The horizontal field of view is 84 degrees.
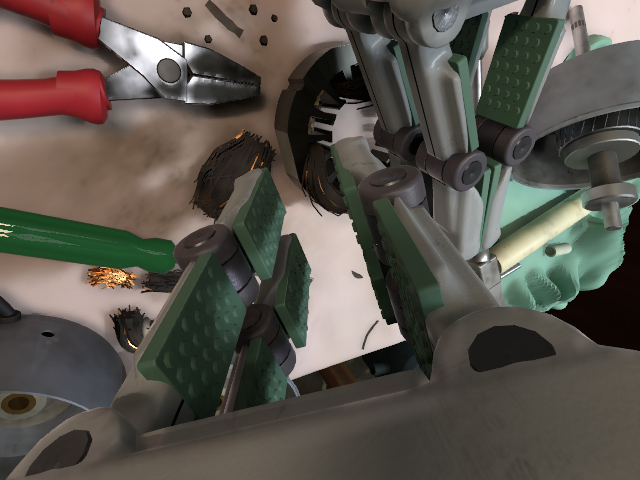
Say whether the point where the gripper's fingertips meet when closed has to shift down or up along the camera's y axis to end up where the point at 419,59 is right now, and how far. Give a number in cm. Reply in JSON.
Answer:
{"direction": "up", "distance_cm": 4.9}

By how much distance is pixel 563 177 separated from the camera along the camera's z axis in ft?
0.91

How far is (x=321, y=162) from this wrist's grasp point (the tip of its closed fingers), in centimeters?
6.9

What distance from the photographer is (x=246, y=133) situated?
0.19m

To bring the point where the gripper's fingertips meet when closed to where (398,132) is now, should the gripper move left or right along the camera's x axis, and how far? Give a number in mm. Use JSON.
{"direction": "right", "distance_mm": 32}

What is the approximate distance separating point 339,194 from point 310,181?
0.02 metres

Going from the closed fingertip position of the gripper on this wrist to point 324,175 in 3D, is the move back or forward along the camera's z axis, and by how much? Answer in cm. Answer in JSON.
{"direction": "forward", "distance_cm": 5.8}

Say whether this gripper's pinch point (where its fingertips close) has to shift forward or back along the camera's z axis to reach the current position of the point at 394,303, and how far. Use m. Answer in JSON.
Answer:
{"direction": "back", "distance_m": 0.028}

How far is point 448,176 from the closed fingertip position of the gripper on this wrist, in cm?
5.0

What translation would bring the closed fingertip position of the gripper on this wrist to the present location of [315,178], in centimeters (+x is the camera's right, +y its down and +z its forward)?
(-0.3, -3.0, 5.7)

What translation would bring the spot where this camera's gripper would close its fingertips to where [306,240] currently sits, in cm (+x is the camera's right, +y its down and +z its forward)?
(-0.9, 0.3, 11.2)

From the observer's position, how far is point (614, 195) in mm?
207

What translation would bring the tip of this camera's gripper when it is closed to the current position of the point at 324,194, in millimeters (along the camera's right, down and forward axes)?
(2, -22, 61)

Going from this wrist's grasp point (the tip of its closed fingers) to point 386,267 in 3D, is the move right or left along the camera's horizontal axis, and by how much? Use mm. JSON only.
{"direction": "right", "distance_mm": 21}

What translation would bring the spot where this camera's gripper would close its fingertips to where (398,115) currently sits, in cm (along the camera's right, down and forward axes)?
(3.1, -4.8, 1.3)

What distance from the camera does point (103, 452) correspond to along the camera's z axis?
4.4 centimetres

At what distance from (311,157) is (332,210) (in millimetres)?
31

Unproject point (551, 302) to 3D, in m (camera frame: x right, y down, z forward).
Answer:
(0.235, 0.063, 0.360)

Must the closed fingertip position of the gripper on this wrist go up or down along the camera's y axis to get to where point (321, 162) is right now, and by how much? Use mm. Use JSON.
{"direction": "up", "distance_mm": 39}
